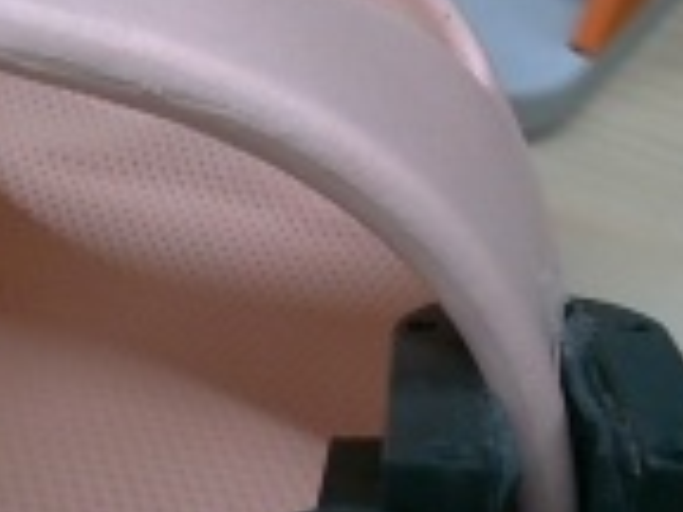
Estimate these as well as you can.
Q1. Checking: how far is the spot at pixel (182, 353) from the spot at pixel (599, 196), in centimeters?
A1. 12 cm.

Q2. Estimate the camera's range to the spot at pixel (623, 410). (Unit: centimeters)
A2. 8 cm.

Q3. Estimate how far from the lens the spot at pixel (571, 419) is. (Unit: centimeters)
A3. 8 cm.

